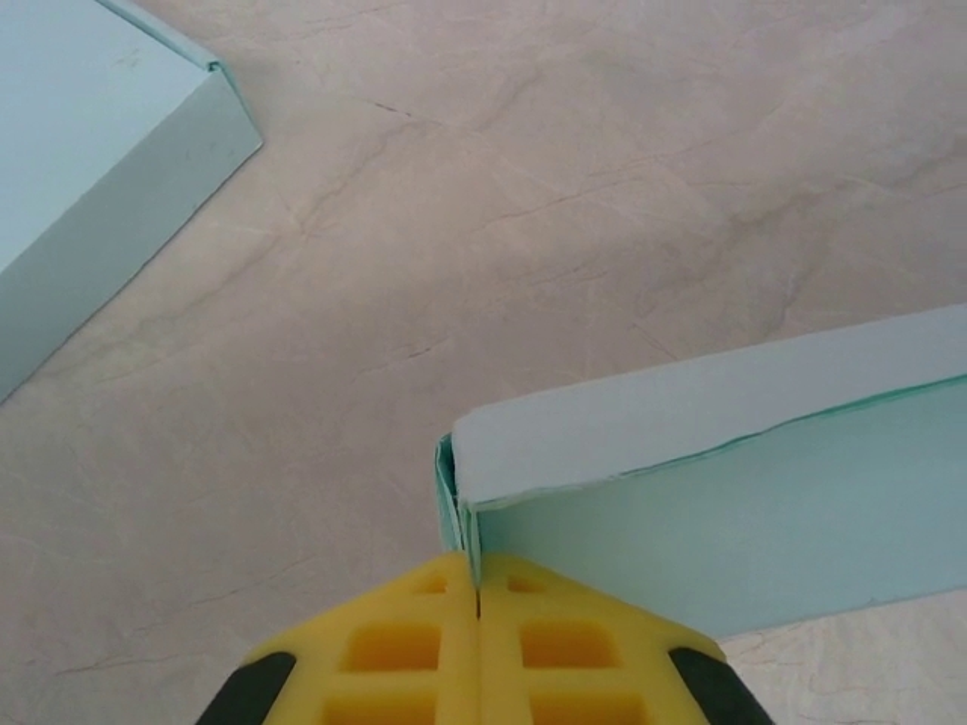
Gripper-to-paper box seen at (x=126, y=124) alignment offset, please. Give it in inches. A rough figure will do. Leave out the unit. Count right and down as positive. (-5, -2)
how far do the fingers have to go forward to get to the paper box seen at (x=126, y=124)
Give it in inches. A rough figure will do. Leave out the unit. 6
